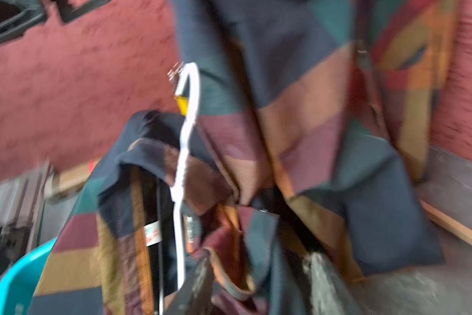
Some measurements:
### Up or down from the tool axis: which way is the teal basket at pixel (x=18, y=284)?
Down.

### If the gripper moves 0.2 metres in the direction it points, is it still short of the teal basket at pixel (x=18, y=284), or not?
Nope.

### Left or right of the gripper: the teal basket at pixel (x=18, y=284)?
Left.

